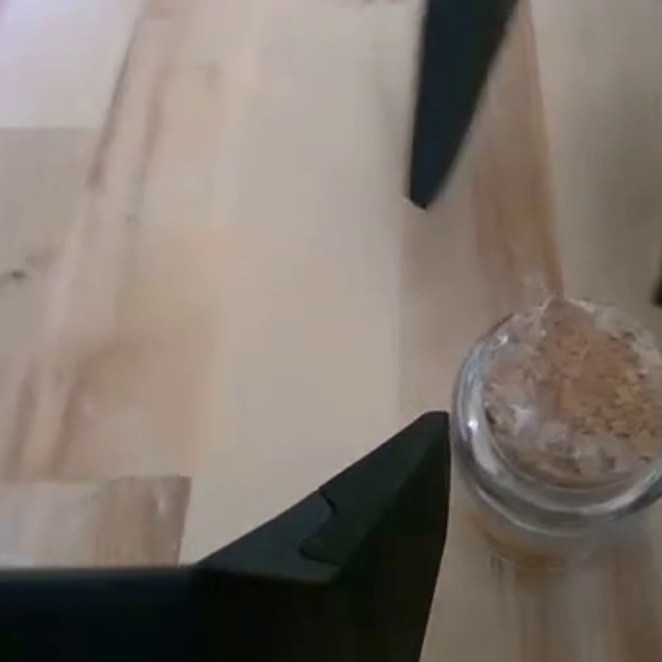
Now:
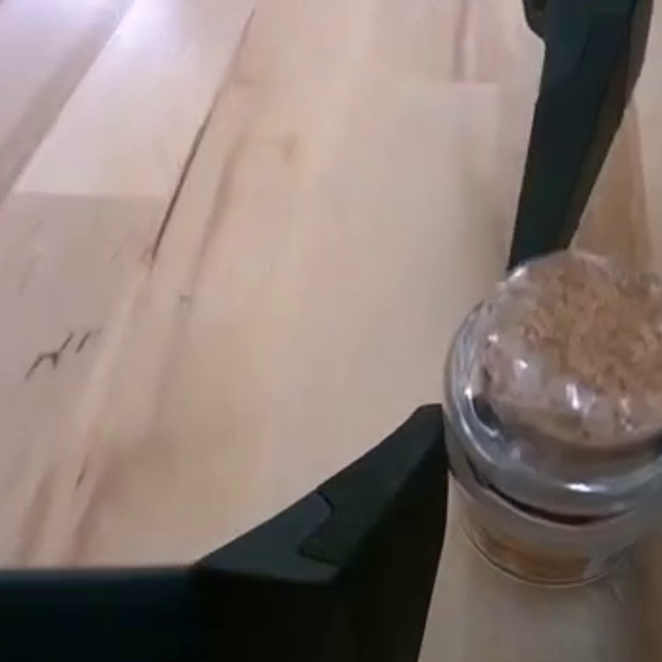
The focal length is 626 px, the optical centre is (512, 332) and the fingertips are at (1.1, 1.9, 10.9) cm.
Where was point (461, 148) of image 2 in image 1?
[374, 67]
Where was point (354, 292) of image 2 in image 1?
[285, 205]
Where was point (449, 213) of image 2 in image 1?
[367, 129]
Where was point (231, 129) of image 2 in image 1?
[154, 60]
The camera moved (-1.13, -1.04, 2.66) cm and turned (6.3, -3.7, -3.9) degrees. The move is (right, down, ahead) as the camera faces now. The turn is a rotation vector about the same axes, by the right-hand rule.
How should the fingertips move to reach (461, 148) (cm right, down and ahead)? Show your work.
Match in image 1: (374, 67)
Lens distortion: small
Without the rotation = (374, 67) rotated by (-6.3, 3.7, 3.9) degrees = (435, 140)
Parallax in x = 435 - 461 = -26 px
Pixels from centre = 435 - 512 = -77 px
Depth = (focal length * move right - pixels from centre * move ahead) / parallax = (626 * (-1.13) - (-77) * 2.66) / (-26) = (-707.38 - (-204.82)) / (-26) = -502.56 / (-26) = 19.3 cm
Right of the camera = (x - centre x) * depth / focal length = (461 - 512) * 19.3 / 626 = -1.6 cm
Down from the camera = (y - centre y) * depth / focal length = (148 - 332) * 19.3 / 626 = -5.7 cm
Offset = (right, down, depth) - fingertips = (-1.6, -5.7, 19.3) - (1.1, 1.9, 10.9) = (-2.7, -7.6, 8.4) cm
Would the fingertips close on that exact spot? no
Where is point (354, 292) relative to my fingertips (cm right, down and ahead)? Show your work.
Match in image 1: (285, 205)
Lens distortion: small
Without the rotation = (285, 205) rotated by (-6.3, 3.7, 3.9) degrees = (340, 264)
Parallax in y = 264 - 292 = -28 px
Pixels from centre = 264 - 332 = -68 px
Depth = (focal length * move down - pixels from centre * move ahead) / parallax = (626 * (-1.04) - (-68) * 2.66) / (-28) = (-651.04 - (-180.88)) / (-28) = -470.16 / (-28) = 16.8 cm
Right of the camera = (x - centre x) * depth / focal length = (354 - 512) * 16.8 / 626 = -4.2 cm
Down from the camera = (y - centre y) * depth / focal length = (292 - 332) * 16.8 / 626 = -1.1 cm
Offset = (right, down, depth) - fingertips = (-4.2, -1.1, 16.8) - (1.1, 1.9, 10.9) = (-5.3, -3.0, 5.9) cm
Would the fingertips close on that exact spot? no
